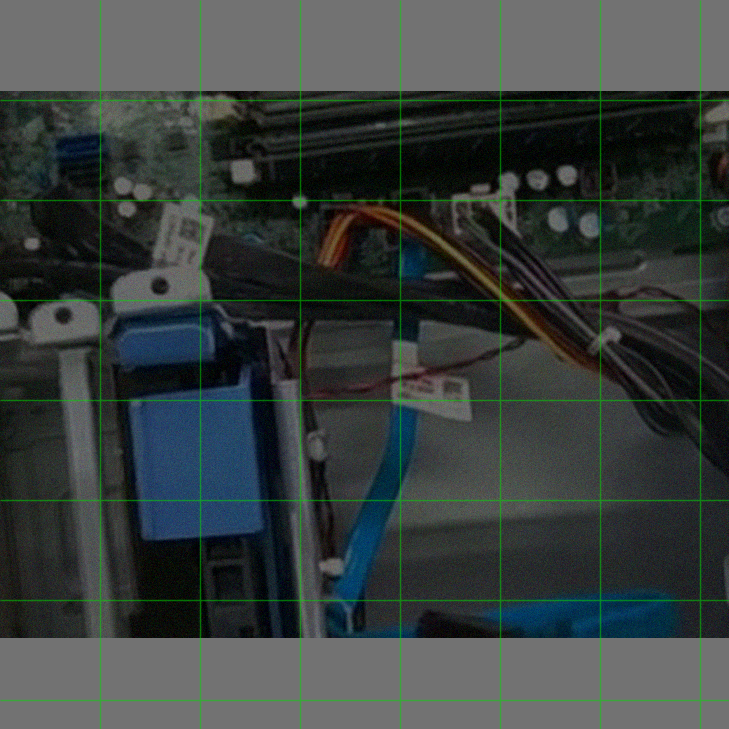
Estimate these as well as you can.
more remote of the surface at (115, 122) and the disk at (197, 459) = surface at (115, 122)
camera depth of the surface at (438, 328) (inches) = 12.4
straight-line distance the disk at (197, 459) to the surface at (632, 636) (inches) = 3.9
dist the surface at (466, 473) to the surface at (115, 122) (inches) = 6.6
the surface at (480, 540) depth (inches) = 12.9
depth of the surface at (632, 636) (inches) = 7.7
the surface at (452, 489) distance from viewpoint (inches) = 12.9
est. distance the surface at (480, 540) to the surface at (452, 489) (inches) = 0.8
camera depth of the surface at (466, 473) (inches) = 12.9
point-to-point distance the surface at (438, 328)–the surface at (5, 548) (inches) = 6.4
